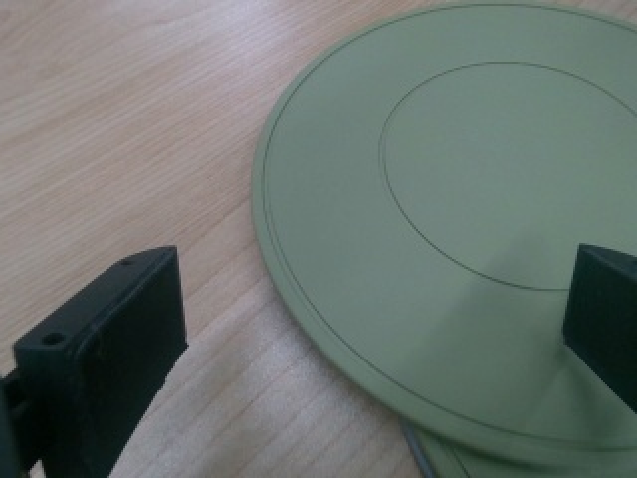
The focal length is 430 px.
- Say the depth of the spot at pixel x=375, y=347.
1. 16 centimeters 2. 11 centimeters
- 2
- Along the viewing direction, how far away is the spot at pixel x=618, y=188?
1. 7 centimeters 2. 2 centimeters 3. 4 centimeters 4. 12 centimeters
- 4
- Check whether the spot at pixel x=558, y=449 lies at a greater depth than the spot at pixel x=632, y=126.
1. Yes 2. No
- 2
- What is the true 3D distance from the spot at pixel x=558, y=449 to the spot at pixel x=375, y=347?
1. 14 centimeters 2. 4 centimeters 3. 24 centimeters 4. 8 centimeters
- 2
